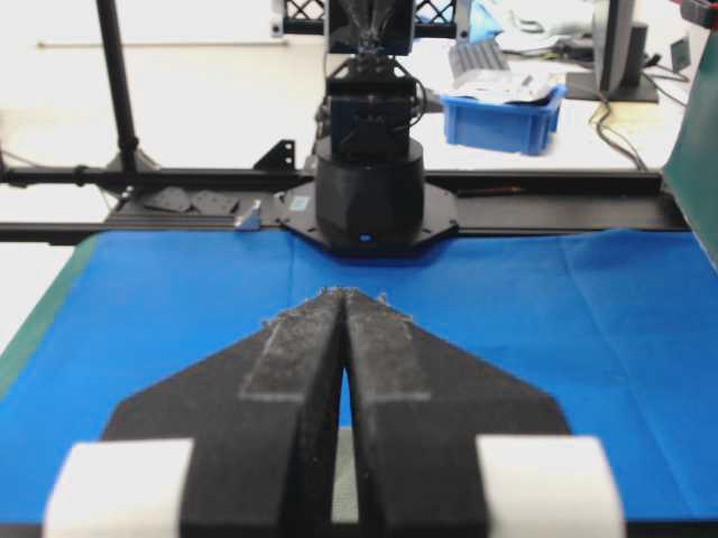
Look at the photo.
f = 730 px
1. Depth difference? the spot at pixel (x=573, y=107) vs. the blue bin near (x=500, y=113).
Roughly 6.4 in farther from the camera.
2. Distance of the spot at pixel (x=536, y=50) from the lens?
The spot at pixel (x=536, y=50) sits about 58.9 in away.
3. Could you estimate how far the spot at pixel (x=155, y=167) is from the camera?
It's about 35.6 in away.
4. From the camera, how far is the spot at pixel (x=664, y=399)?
I'd estimate 22.2 in.
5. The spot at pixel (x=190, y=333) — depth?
I'd say 24.7 in.
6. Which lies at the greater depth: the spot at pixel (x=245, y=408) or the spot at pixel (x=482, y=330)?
That would be the spot at pixel (x=482, y=330).
